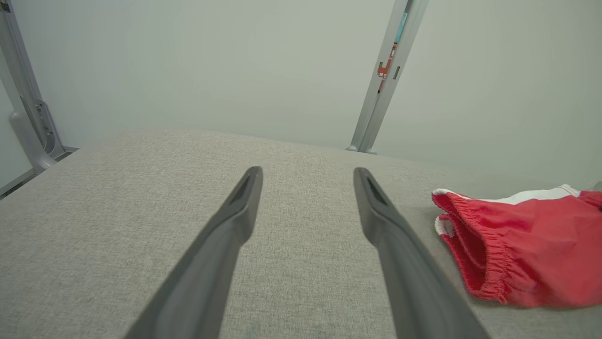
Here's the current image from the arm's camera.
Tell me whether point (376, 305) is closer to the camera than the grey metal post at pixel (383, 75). yes
